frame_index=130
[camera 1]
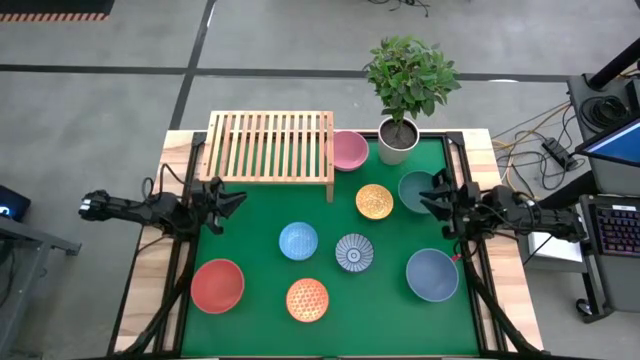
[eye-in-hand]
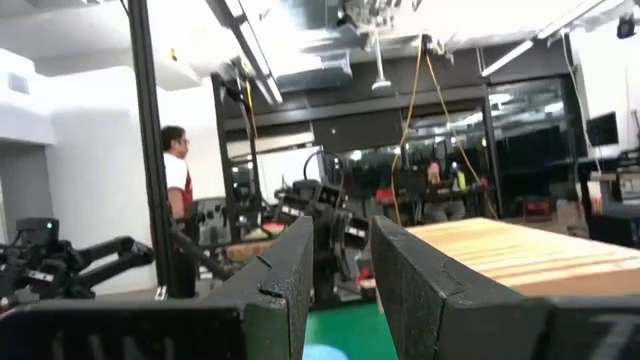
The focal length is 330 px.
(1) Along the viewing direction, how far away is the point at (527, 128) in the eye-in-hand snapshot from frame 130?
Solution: ~14.4 feet
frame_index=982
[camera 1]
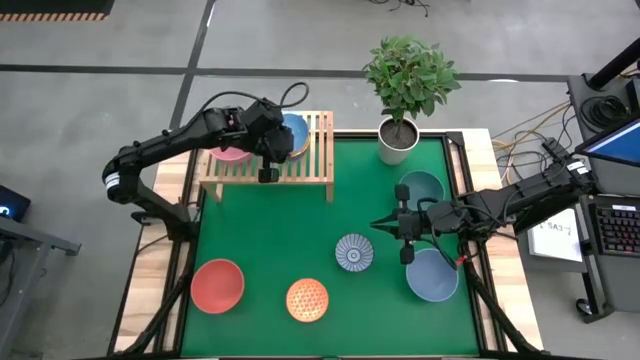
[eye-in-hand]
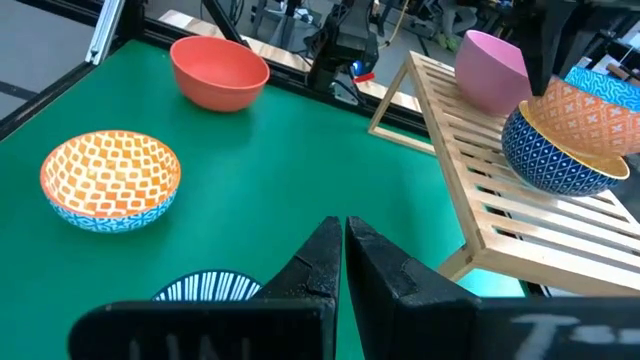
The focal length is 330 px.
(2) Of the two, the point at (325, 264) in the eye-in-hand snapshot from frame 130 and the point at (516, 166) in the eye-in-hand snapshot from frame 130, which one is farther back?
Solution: the point at (516, 166) in the eye-in-hand snapshot from frame 130
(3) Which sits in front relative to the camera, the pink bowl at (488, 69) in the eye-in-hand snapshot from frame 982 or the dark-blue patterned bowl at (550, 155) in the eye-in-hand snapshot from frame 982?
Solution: the dark-blue patterned bowl
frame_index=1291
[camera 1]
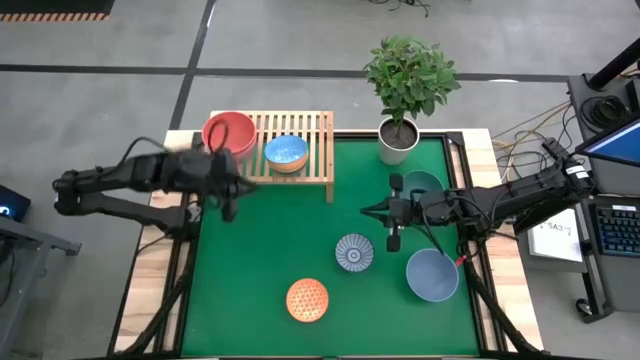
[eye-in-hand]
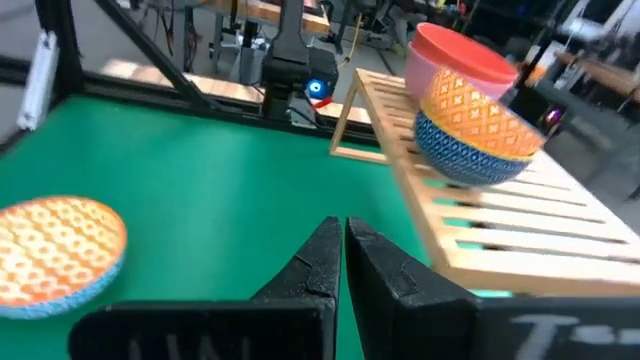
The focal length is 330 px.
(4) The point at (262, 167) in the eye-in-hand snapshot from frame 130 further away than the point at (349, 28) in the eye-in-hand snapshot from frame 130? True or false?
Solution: true
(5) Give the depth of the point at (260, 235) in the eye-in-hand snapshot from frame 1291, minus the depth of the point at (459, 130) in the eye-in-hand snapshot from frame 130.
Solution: -13.4 feet
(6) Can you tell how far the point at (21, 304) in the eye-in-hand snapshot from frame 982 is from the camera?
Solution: ~0.9 feet
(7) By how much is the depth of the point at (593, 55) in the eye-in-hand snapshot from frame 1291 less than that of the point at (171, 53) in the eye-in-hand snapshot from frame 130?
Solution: 2.2 feet
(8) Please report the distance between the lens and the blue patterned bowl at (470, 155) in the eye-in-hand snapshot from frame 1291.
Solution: ~0.9 feet
